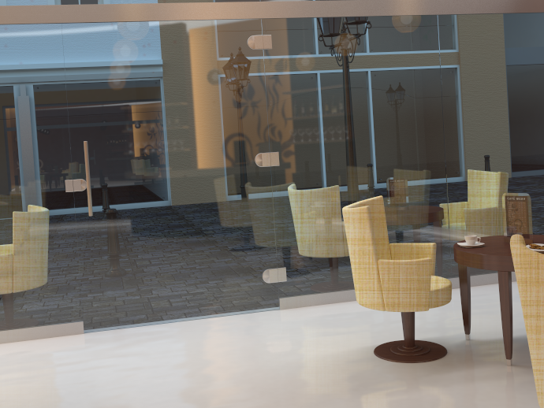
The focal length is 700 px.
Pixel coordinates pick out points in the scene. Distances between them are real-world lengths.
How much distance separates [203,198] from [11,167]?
1.55 metres

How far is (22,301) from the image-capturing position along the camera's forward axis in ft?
18.2

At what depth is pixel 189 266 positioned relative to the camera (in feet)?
19.2

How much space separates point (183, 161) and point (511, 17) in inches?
131

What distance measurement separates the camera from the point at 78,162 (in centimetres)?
558

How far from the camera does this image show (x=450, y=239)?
644 centimetres

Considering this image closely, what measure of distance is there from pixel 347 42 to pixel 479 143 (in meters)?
1.56

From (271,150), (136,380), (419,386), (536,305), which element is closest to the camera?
(536,305)

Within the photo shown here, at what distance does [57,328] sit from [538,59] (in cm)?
491

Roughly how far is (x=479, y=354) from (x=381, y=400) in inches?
40.0

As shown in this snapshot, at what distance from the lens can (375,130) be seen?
6183 mm

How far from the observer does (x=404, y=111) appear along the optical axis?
20.5ft

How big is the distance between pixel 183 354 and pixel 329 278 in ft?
5.58

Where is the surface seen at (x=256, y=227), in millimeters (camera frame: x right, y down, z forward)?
(-132, 196, 5983)

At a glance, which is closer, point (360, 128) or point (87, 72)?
point (87, 72)

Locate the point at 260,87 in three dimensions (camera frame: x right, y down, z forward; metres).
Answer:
(-0.10, -1.00, 5.90)

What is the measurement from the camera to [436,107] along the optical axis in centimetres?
631

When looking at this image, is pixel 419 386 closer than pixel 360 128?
Yes

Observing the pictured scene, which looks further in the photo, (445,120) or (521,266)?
(445,120)

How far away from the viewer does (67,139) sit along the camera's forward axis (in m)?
5.55

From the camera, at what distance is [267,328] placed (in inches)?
218

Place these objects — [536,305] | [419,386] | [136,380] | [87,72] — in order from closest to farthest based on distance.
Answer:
[536,305]
[419,386]
[136,380]
[87,72]

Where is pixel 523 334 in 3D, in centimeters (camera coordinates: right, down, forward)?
(176, 91, 496)
